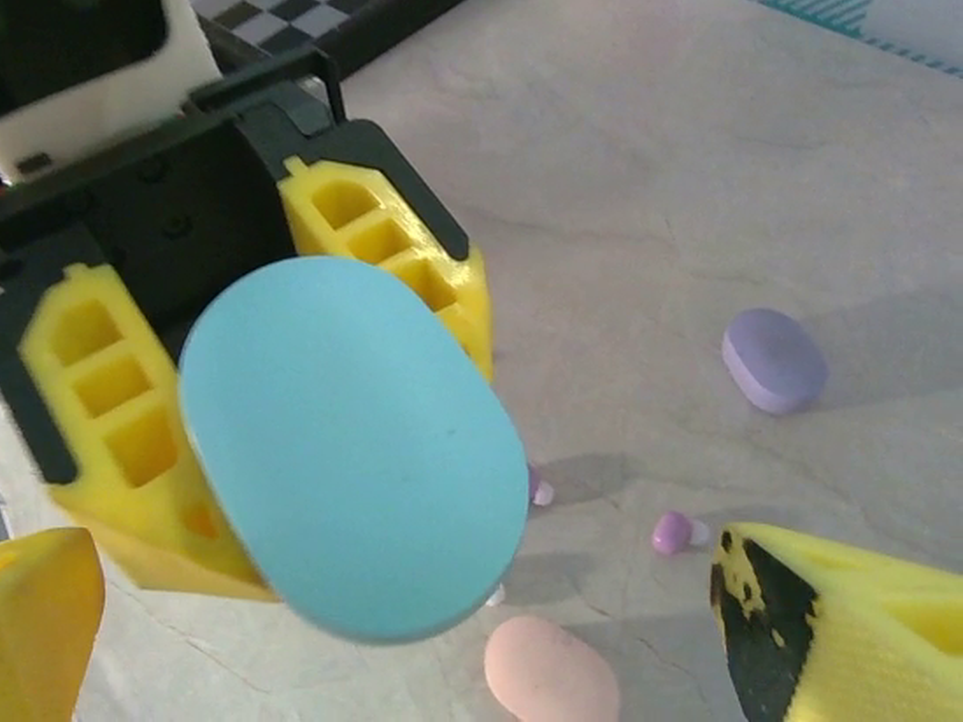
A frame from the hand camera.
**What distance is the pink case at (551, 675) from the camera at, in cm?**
about 29.2 centimetres

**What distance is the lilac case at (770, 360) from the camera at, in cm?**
about 36.3 centimetres

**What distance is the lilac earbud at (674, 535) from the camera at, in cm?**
about 33.1 centimetres

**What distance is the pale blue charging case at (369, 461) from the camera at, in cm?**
about 9.3 centimetres

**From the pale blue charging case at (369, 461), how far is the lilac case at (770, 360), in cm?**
about 33.8 centimetres

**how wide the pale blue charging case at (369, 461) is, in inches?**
about 1.6 inches

